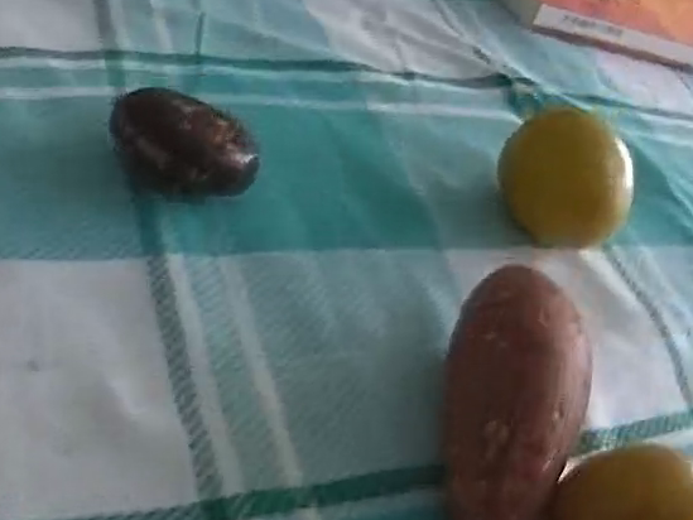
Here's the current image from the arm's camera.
- Counting pixel rows from the top of the image, which of the dark oval fruit near (179, 144) or the brown sweet potato has the higher row index?
- The brown sweet potato
- To separate the brown sweet potato from the dark oval fruit near (179, 144) by inserting the gripper between them, on which side of the brown sweet potato does it enter in the image, right or left?
- Left
- Seen from behind a backlit sign showing this photo, does the brown sweet potato appear to the right or left of the dark oval fruit near (179, 144)?
- Left
